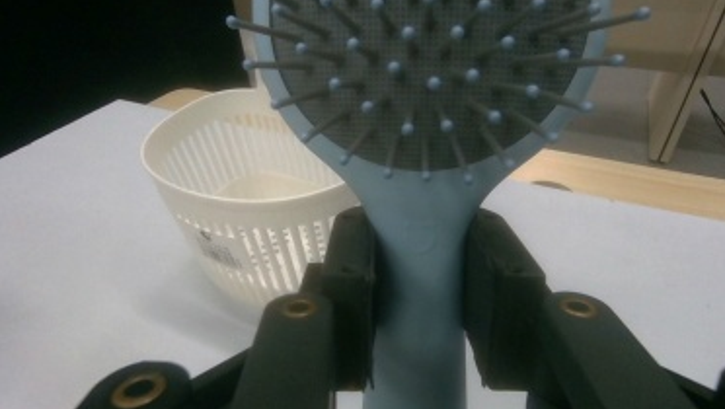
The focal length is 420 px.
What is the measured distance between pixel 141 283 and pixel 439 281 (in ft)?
0.938

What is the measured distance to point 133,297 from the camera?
0.301m

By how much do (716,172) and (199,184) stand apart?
68.23 inches

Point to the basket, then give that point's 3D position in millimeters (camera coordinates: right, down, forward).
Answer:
(232, 205), at (-63, 1, 209)

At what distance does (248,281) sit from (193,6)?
4.928 ft

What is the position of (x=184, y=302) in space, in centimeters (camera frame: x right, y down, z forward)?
(-12.2, 6.8, 29.2)

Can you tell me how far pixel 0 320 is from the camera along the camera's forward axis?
11.57 inches

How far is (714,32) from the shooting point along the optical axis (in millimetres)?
1192

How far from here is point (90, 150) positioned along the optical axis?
0.476 m

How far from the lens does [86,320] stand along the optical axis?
28.8cm

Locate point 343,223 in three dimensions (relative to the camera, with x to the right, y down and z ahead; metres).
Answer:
(-0.004, 0.004, 0.097)

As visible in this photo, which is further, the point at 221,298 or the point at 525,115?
the point at 221,298

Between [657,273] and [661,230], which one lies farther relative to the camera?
[661,230]

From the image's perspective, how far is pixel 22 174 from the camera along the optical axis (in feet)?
1.463

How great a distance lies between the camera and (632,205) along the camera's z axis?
339 millimetres

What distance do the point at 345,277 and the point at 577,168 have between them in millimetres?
415

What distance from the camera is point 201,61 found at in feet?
5.171
